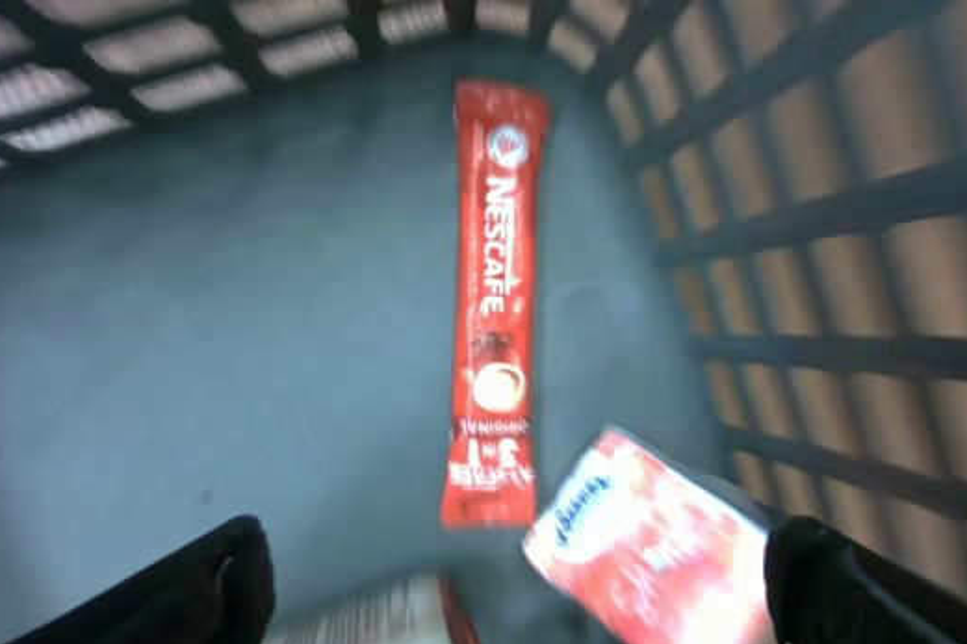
Question: How far in front of the tool tip does the small red-and-white packet located at [643, 546] sit along the tool axis, ignoring sideways offset? Report lengths in mm. No need to be exact. Write numbers in words.
Answer: seventy-two millimetres

Question: Whether the small red-and-white packet located at [643, 546] is to the gripper's right. Write 1 for yes and 0 for no.
Answer: 1

